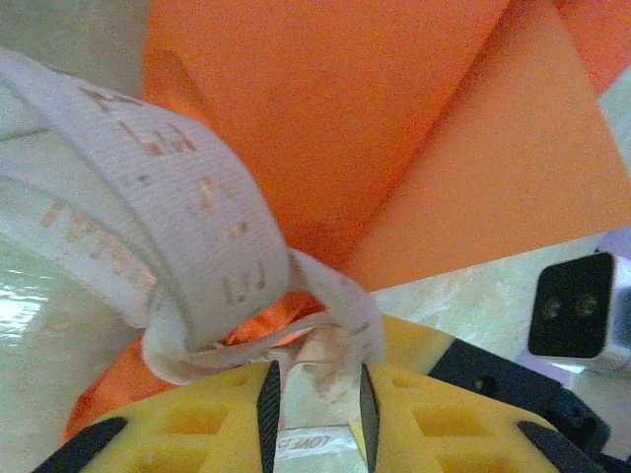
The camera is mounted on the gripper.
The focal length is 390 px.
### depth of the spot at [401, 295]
It's about 9.2 inches away.

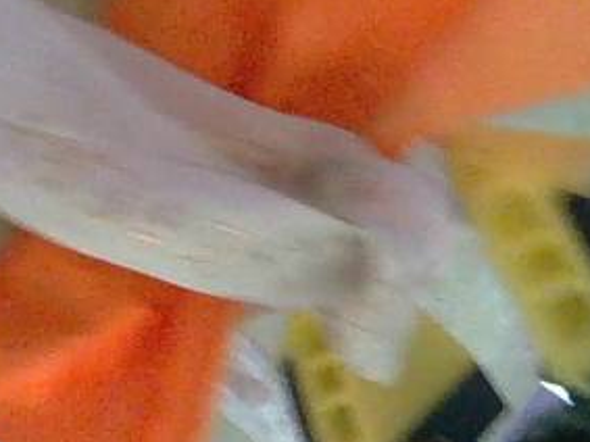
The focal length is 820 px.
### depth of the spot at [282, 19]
It's about 5.4 inches away.

